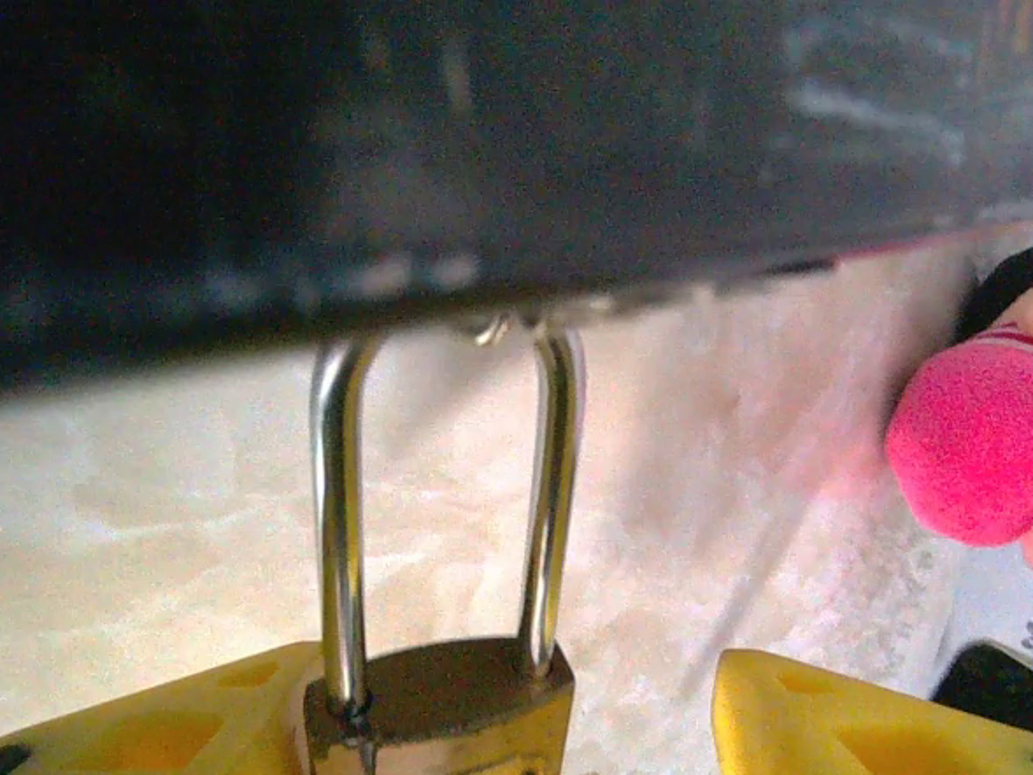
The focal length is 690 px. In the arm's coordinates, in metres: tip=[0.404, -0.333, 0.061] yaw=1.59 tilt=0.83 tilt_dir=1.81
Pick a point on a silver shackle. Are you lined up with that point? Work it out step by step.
Silver shackle: pixel (539, 595)
Spot straight below the gripper: (352, 572)
Gap right in the image ≈ -0.005 m (measured parallel to the ground, though from here the point appears right of the landing spot)
Gap up in the image ≈ 0.017 m (measured parallel to the ground, though from here the point appears below the landing spot)
Image right, in the arm's axes = (cos(yaw), sin(yaw)) = (cos(1.59), sin(1.59)) = (-0.019, 1.000)
Image up, in the arm's axes = (-sin(yaw), cos(yaw)) = (-1.000, -0.019)
Move = gap right * image right + gap up * image up = -0.005 * (-0.019, 1.000) + 0.017 * (-1.000, -0.019) = (-0.017, -0.005) m
Target = tip + move = (0.404, -0.333) + (-0.017, -0.005) = (0.387, -0.338) m
Distance to move = sqrt((-0.017)^2 + (-0.005)^2) = 0.018 m
Lined up (within 0.02 m)? 0.018 < 0.02, so yes
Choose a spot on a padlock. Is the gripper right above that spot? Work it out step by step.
Padlock: pixel (434, 740)
Spot straight below the gripper: (352, 572)
Gap right in the image ≈ -0.022 m (measured parallel to the ground, though from here the point appears right of the landing spot)
Gap up in the image ≈ 0.007 m (measured parallel to the ground, though from here the point appears below the landing spot)
Image right, in the arm's axes = (cos(yaw), sin(yaw)) = (cos(1.59), sin(1.59)) = (-0.019, 1.000)
Image up, in the arm's axes = (-sin(yaw), cos(yaw)) = (-1.000, -0.019)
Move = gap right * image right + gap up * image up = -0.022 * (-0.019, 1.000) + 0.007 * (-1.000, -0.019) = (-0.007, -0.022) m
Target = tip + move = (0.404, -0.333) + (-0.007, -0.022) = (0.397, -0.355) m
Distance to move = sqrt((-0.007)^2 + (-0.022)^2) = 0.023 m
Lined up (within 0.02 m)? 0.023 >= 0.02, so no
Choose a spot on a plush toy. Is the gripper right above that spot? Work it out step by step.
Plush toy: pixel (991, 433)
Spot straight below the gripper: (352, 572)
Gap right in the image ≈ 0.245 m
Gap up in the image ≈ -0.018 m (measured parallel to the ground, though from here the point appears above the landing spot)
Image right, in the arm's axes = (cos(yaw), sin(yaw)) = (cos(1.59), sin(1.59)) = (-0.019, 1.000)
Image up, in the arm's axes = (-sin(yaw), cos(yaw)) = (-1.000, -0.019)
Move = gap right * image right + gap up * image up = 0.245 * (-0.019, 1.000) + (-0.018) * (-1.000, -0.019) = (0.013, 0.245) m
Target = tip + move = (0.404, -0.333) + (0.013, 0.245) = (0.417, -0.088) m
Distance to move = sqrt(0.013^2 + 0.245^2) = 0.245 m
Lined up (within 0.02 m)? 0.245 >= 0.02, so no
